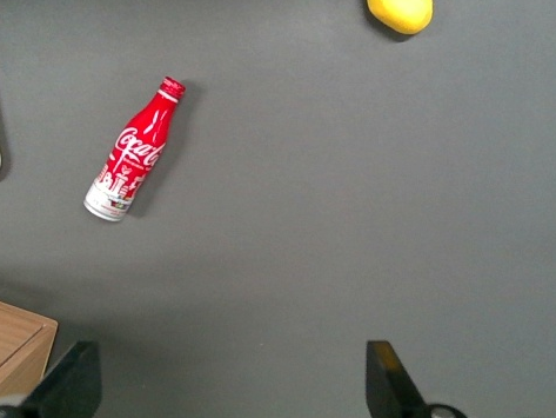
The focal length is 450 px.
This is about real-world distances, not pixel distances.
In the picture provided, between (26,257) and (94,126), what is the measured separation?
20.9cm

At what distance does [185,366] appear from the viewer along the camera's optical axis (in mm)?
655

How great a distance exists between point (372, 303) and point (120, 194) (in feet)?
1.211

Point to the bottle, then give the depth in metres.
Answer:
(131, 151), 0.531 metres

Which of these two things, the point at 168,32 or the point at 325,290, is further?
the point at 325,290

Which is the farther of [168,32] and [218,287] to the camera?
[218,287]

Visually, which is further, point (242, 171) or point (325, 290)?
point (325, 290)

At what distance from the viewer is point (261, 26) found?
21.83 inches

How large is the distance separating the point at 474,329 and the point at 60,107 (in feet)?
2.105

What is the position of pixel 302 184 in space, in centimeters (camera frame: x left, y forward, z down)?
(-3.2, 60.2, -3.3)

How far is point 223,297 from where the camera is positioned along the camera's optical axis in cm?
63.3

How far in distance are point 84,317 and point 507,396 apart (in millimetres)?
625

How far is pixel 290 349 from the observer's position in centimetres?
65.5

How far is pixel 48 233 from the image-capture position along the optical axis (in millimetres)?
604

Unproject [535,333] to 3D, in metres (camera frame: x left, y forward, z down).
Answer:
(-0.366, 0.664, 0.177)

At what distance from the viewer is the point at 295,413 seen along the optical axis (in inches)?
26.72

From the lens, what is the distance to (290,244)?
2.032ft

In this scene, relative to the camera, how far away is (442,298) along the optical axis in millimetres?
646
